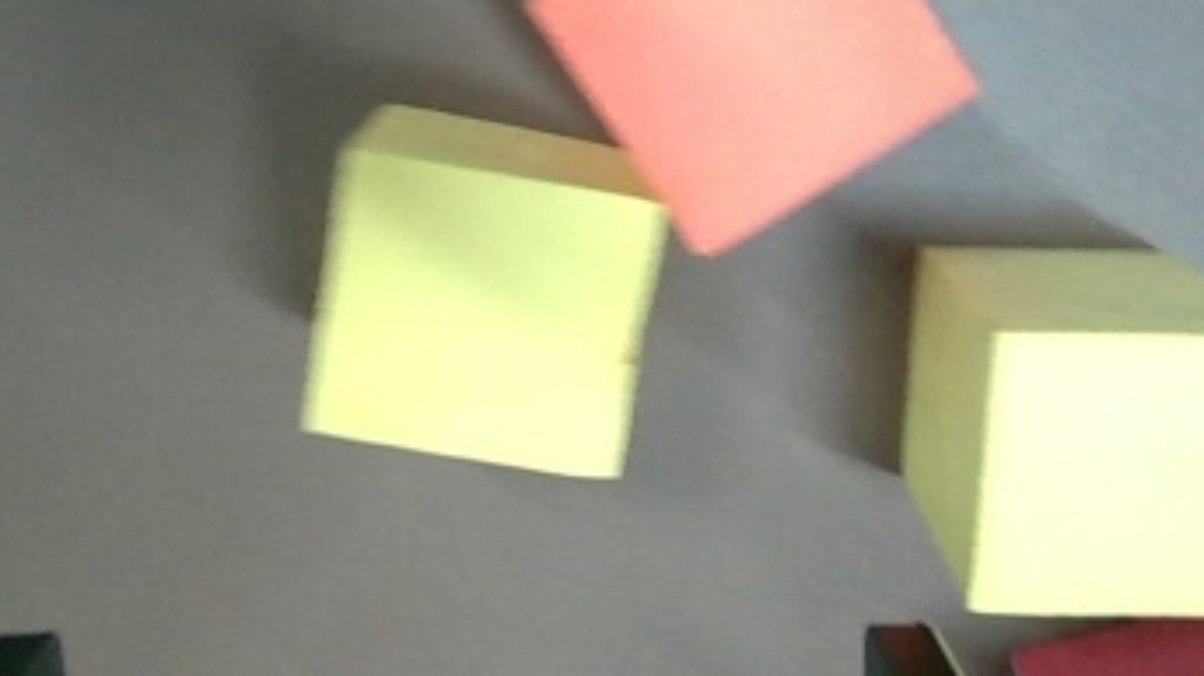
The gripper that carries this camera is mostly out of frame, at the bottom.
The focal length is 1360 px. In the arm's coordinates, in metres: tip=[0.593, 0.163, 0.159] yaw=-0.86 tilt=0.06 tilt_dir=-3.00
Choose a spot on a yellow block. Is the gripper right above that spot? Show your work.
Yellow block: pixel (491, 253)
Spot straight below the gripper: (516, 367)
Offset right in the image ≈ -0.005 m
Offset up in the image ≈ 0.024 m
Image right, in the arm's axes = (cos(yaw), sin(yaw)) = (cos(-0.86), sin(-0.86)) = (0.652, -0.758)
Image up, in the arm's axes = (-sin(yaw), cos(yaw)) = (0.758, 0.652)
Move = offset right · image right + offset up · image up = -0.005 · (0.652, -0.758) + 0.024 · (0.758, 0.652) = (0.015, 0.019) m
Goal = tip + move = (0.593, 0.163) + (0.015, 0.019) = (0.608, 0.182) m
Distance to move = √(0.015² + 0.019²) = 0.024 m
Lined up (within 0.02 m)? 0.024 ≥ 0.02, so no
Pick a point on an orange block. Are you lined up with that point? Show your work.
Orange block: pixel (747, 36)
Spot straight below the gripper: (516, 367)
Offset right in the image ≈ 0.045 m
Offset up in the image ≈ 0.066 m
Image right, in the arm's axes = (cos(yaw), sin(yaw)) = (cos(-0.86), sin(-0.86)) = (0.652, -0.758)
Image up, in the arm's axes = (-sin(yaw), cos(yaw)) = (0.758, 0.652)
Move = offset right · image right + offset up · image up = 0.045 · (0.652, -0.758) + 0.066 · (0.758, 0.652) = (0.079, 0.009) m
Goal = tip + move = (0.593, 0.163) + (0.079, 0.009) = (0.672, 0.172) m
Distance to move = √(0.079² + 0.009²) = 0.080 m
Lined up (within 0.02 m)? 0.080 ≥ 0.02, so no
